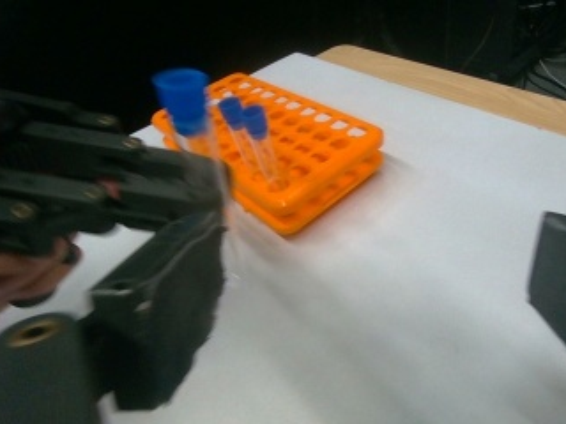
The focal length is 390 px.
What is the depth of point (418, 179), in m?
0.35
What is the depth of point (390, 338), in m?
0.25
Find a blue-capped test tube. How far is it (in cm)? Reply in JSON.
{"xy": [253, 113], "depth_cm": 25.5}
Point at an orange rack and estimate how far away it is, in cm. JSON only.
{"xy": [326, 142], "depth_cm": 33.3}
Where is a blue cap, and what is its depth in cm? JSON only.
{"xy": [179, 83], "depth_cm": 12.9}
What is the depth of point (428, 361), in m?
0.23
